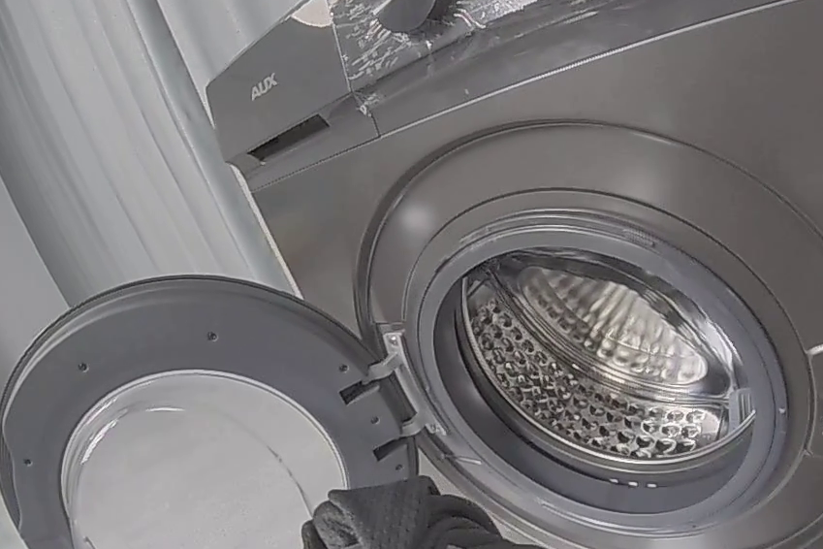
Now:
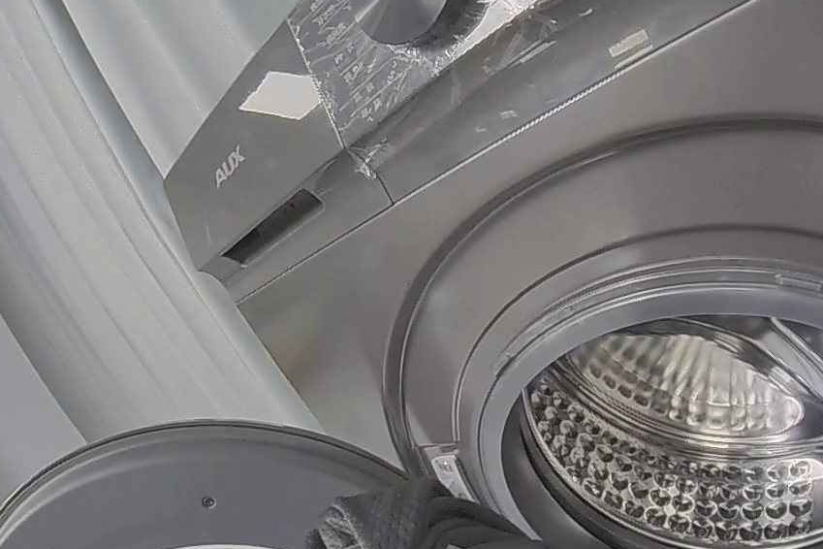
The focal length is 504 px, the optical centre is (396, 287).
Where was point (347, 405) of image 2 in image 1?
[327, 283]
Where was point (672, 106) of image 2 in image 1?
[566, 105]
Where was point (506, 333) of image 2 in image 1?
[446, 241]
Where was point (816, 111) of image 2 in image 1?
[660, 125]
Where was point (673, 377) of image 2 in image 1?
[595, 313]
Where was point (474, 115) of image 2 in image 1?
[441, 87]
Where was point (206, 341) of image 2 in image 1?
[206, 229]
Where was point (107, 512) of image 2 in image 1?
[133, 336]
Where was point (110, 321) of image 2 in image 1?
[115, 199]
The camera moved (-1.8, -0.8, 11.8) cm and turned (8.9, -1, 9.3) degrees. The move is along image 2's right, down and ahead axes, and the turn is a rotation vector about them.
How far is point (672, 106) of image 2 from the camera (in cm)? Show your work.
In image 1: (566, 105)
Lens distortion: too large to triangulate
Depth ≈ 17.8 cm
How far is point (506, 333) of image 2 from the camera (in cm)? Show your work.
In image 1: (446, 241)
Lens distortion: small
Corrected for the turn = (446, 241) rotated by (-8.9, 1, -9.3) degrees = (453, 311)
Disparity in x = 453 - 506 = -53 px
Pixels from centre = 453 - 396 = 57 px
Depth = (focal length · move right - pixels from centre · move ahead) / disparity = (504 · (-1.8) - 57 · 11.8) / (-53) = (-907.2 - 672.6) / (-53) = -1579.8 / (-53) = 29.8 cm
